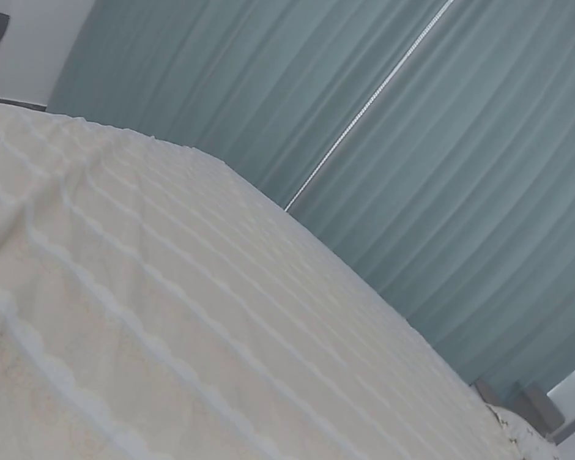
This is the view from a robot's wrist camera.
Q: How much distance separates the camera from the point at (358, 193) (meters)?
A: 1.516 m
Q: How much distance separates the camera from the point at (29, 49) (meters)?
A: 1.397 m
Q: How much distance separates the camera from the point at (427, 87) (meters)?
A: 1.421 m
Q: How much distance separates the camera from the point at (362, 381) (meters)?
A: 0.423 m
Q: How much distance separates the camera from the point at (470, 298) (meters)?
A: 1.481 m
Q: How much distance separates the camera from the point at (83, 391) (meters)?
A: 0.135 m
